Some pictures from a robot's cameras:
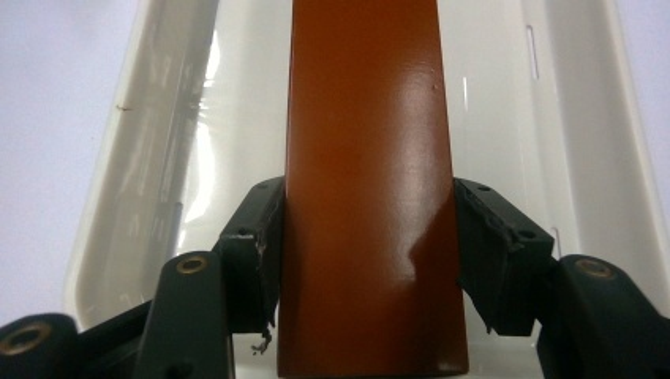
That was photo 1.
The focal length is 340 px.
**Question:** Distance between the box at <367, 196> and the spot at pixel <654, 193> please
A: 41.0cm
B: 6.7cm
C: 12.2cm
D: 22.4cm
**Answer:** C

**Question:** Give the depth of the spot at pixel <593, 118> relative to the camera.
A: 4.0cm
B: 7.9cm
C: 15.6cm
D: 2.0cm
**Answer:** C

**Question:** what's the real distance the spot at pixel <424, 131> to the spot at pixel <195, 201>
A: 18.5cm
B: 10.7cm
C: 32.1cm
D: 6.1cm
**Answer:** B

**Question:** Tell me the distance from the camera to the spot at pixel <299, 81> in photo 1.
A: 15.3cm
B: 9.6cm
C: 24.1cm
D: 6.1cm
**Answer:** B

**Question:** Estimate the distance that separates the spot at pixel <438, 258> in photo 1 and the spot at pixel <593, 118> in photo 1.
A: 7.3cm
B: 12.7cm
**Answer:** B

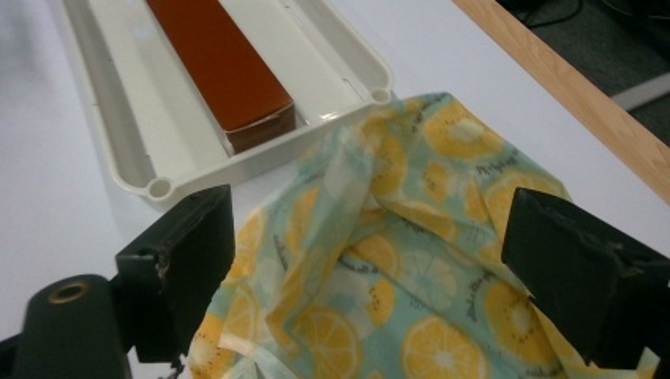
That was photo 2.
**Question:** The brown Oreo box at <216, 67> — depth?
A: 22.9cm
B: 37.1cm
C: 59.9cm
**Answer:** A

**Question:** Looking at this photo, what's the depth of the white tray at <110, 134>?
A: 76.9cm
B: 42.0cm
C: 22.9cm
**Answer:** C

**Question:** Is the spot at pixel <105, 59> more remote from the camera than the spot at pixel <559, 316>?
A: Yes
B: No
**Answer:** A

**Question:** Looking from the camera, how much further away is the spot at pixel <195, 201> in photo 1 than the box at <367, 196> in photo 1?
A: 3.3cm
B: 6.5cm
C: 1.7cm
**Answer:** B

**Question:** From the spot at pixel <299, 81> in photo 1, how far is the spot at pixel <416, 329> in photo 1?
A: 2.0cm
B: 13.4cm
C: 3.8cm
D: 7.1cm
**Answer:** D

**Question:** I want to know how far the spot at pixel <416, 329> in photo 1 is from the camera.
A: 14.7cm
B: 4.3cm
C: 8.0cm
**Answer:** C

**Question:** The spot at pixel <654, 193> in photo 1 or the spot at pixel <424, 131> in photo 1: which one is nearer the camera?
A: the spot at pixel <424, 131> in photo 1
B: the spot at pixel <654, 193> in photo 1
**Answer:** A

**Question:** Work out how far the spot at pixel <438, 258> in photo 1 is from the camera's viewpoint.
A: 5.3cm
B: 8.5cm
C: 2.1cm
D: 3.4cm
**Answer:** B

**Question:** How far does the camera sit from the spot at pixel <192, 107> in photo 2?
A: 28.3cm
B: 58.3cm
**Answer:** A

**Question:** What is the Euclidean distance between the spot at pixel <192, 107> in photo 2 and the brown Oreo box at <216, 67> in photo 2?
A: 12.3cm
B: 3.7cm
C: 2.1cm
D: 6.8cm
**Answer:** D

